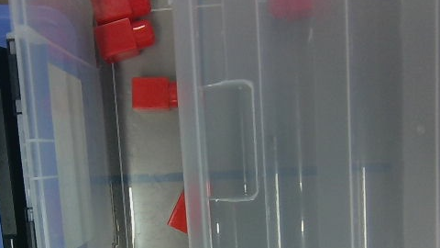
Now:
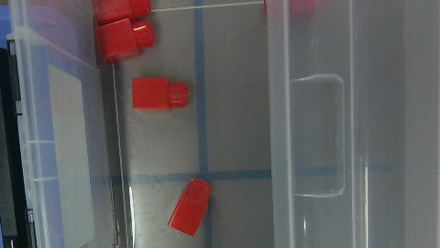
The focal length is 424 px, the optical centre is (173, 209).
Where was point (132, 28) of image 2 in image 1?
[132, 28]
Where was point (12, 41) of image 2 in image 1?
[12, 40]
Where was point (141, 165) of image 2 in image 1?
[141, 165]
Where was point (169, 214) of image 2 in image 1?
[168, 213]
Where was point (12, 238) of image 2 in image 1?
[12, 237]
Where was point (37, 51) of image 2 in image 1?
[36, 50]
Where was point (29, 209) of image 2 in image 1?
[29, 208]
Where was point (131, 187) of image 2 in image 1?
[131, 187]
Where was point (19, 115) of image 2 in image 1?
[19, 114]
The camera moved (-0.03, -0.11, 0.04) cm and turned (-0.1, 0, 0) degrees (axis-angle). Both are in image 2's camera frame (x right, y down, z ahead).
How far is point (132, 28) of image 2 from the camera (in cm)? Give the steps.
In image 1: (132, 28)
Lens distortion: small
Without the rotation = (132, 28) rotated by (0.1, 0, 0) degrees = (132, 27)
Disparity in y = 27 − 28 = -1 px, too small to triangulate
Depth ≈ 43.1 cm
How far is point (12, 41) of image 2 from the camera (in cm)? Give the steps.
In image 1: (12, 40)
Lens distortion: small
Without the rotation = (12, 40) rotated by (0.1, 0, 0) degrees = (12, 39)
Disparity in y = 39 − 41 = -2 px, too small to triangulate
Depth ≈ 31.1 cm
